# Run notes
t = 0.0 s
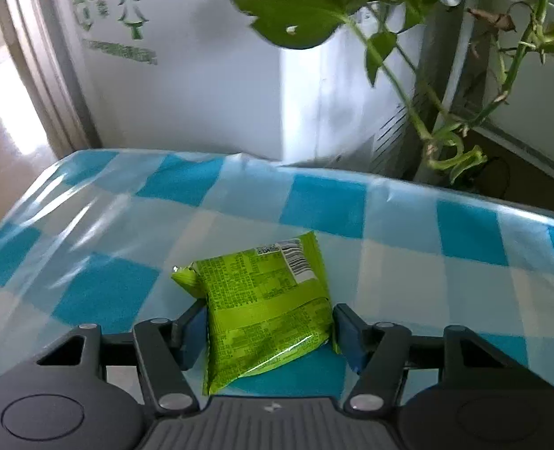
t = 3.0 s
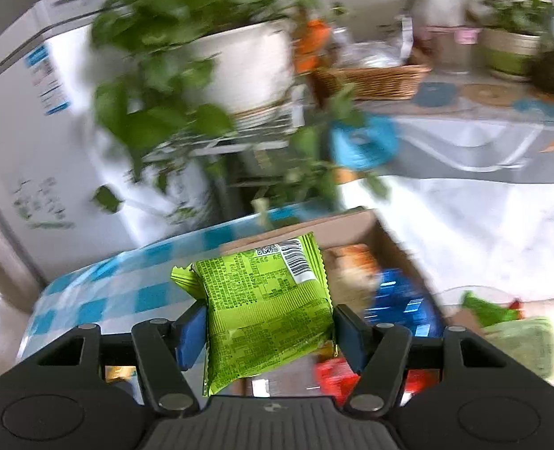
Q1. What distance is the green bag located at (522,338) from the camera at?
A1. 39.1 centimeters

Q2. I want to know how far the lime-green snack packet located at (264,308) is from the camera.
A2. 12.8 centimeters

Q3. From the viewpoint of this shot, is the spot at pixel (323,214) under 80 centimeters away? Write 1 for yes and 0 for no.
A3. 1

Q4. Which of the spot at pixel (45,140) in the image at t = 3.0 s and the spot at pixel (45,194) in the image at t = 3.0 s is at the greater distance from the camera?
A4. The spot at pixel (45,194) in the image at t = 3.0 s

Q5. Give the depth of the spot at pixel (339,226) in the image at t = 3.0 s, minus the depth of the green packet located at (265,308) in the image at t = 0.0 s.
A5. 25.5 centimeters

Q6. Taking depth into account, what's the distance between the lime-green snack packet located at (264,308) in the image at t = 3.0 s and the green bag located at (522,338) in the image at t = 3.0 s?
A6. 49.3 centimeters

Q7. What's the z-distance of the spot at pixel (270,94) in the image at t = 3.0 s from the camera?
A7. 44.8 centimeters

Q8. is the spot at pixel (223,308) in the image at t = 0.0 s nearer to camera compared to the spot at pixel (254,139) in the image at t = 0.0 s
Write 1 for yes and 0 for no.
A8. 1

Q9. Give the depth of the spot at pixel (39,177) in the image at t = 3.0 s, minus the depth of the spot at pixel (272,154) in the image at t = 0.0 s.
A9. 26.2 centimeters

